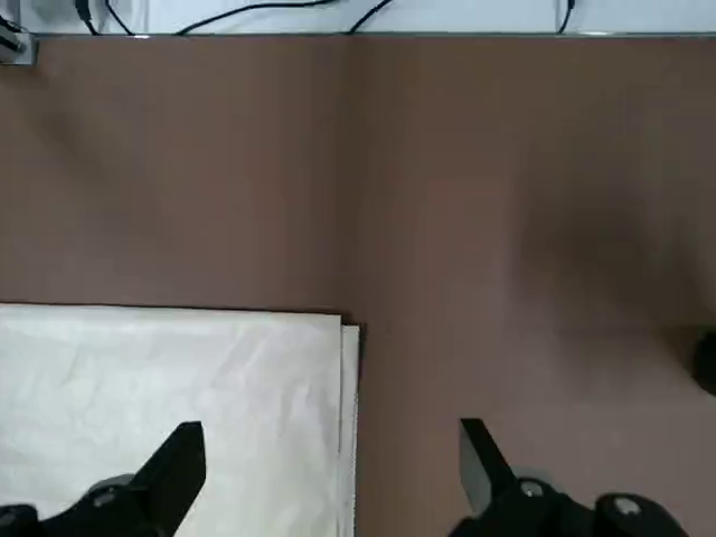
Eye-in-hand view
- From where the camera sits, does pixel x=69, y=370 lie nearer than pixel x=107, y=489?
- no
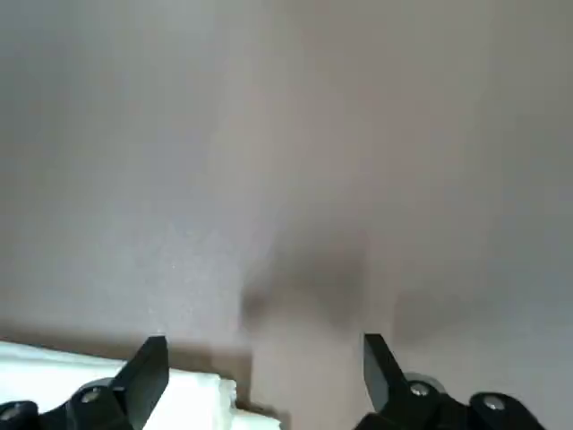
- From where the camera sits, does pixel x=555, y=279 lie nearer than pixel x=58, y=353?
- yes
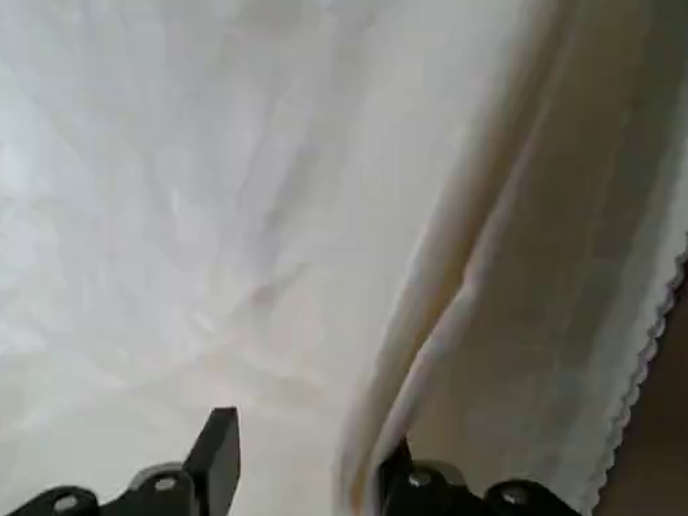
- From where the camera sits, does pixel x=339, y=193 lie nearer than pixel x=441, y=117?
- no
